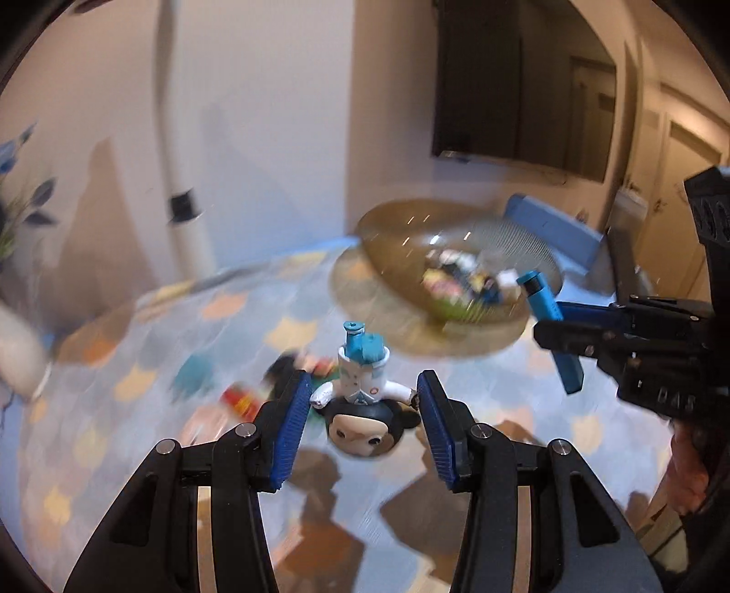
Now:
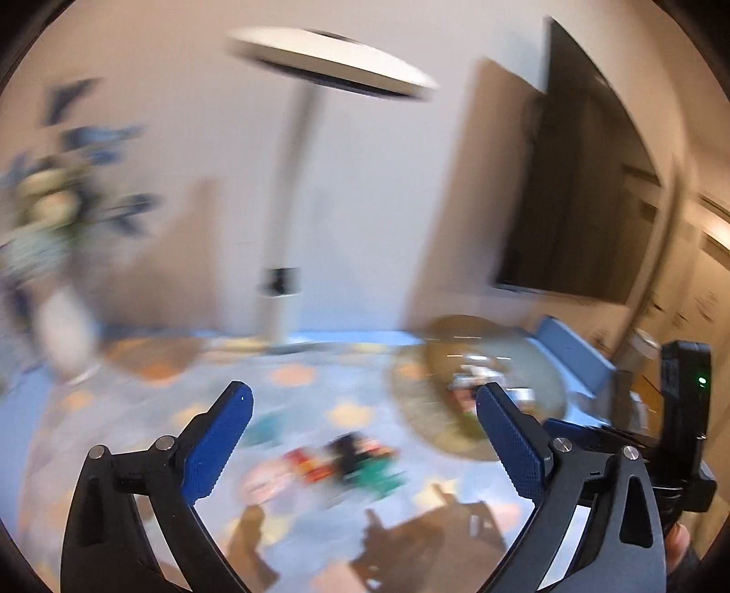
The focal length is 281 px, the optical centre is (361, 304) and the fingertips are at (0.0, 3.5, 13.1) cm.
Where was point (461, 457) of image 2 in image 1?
[436, 357]
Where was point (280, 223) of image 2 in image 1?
[162, 147]
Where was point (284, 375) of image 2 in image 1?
[213, 310]
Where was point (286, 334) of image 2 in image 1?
[207, 264]
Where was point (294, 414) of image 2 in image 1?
[226, 348]
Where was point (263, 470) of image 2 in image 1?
[199, 419]
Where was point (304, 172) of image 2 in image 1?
[173, 88]
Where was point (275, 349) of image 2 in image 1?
[200, 284]
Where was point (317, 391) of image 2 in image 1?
[251, 316]
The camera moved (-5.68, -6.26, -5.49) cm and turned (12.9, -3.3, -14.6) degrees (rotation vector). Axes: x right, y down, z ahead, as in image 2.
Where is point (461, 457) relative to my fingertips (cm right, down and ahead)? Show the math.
Same point in image 1: (436, 357)
Lens distortion: too large to triangulate
Depth by eye ~ 30.2 cm
Right of the camera ~ 12.6 cm
Down from the camera ~ 19.4 cm
From the fingertips = (right, down, depth) - fingertips = (12.6, 19.4, 30.2) - (0.0, 3.5, 13.1) = (12.6, 15.9, 17.1) cm
Between the fingers? no
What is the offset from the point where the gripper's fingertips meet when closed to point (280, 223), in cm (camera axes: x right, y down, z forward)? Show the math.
Same point in image 1: (162, 147)
Lens distortion: too large to triangulate
Depth by eye ~ 30.1 cm
Right of the camera ~ -9.2 cm
Down from the camera ~ -9.3 cm
From the fingertips = (right, down, depth) - fingertips = (-9.2, -9.3, 30.1) - (0.0, 3.5, 13.1) = (-9.2, -12.8, 17.0) cm
Between the fingers? no
